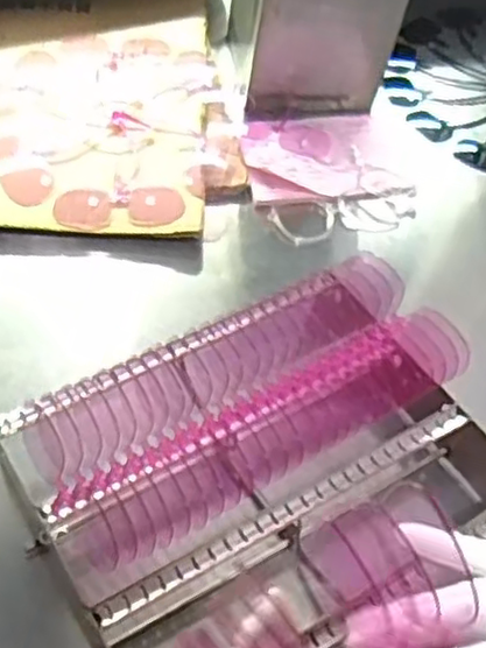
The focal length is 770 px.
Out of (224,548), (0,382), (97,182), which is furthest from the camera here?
(97,182)

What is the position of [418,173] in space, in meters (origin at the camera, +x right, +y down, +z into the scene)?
(0.181, -0.158, 0.823)

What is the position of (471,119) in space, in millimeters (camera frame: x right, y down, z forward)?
(260, -235, 910)

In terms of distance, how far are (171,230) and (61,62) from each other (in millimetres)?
278

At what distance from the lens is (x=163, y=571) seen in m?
0.485

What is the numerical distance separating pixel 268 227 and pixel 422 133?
25.0cm

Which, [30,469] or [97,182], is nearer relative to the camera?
[30,469]

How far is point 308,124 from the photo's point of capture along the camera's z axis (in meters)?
0.851

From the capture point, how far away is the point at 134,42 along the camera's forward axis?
88.0 centimetres

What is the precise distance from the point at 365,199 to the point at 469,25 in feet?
1.249

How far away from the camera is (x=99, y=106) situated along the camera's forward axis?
2.629 ft

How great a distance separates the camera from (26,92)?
2.671 ft

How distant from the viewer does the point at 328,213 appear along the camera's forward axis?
2.544 ft

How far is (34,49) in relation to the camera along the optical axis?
85.2 centimetres

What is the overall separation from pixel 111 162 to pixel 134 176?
0.102 feet

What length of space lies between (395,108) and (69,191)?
40.0 cm

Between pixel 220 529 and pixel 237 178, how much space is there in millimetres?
395

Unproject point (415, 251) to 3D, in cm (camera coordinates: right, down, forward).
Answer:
(17.1, -7.3, 79.0)

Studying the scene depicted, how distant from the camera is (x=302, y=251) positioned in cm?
75.0

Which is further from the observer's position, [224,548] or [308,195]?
[308,195]

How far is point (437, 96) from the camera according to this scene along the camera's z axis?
92.8 cm

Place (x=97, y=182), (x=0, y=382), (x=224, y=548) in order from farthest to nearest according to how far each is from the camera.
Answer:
(x=97, y=182) > (x=0, y=382) > (x=224, y=548)

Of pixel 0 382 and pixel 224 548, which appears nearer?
pixel 224 548
